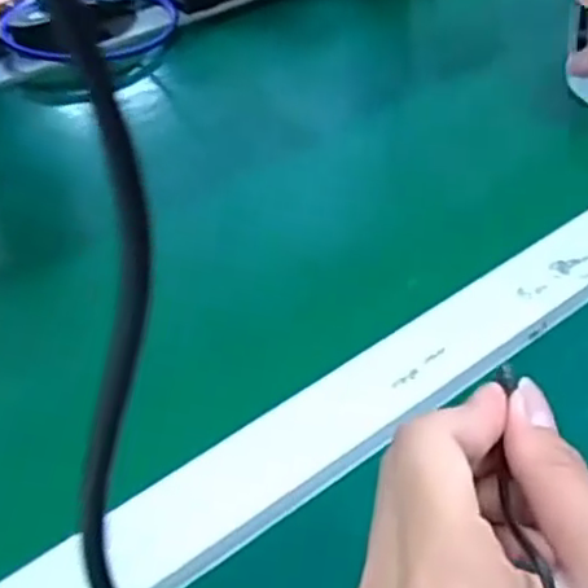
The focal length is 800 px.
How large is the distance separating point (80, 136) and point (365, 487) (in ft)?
1.289

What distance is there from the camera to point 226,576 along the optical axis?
1.036ft

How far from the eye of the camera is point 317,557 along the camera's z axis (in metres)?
0.316

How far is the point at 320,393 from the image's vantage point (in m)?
0.369

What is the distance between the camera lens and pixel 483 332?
15.02 inches

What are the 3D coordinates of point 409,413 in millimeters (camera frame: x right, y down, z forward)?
(51, 51, 352)

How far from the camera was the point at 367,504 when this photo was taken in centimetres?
32.7

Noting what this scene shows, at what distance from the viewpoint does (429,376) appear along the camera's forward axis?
368 mm

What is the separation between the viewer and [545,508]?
8.25 inches

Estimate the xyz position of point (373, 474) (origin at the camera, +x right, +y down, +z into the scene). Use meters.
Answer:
(0.034, 0.072, 0.334)

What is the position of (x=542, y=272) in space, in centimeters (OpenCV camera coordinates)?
(12.7, -1.1, 39.7)

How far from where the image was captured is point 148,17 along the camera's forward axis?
690 millimetres

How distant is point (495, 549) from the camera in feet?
0.604
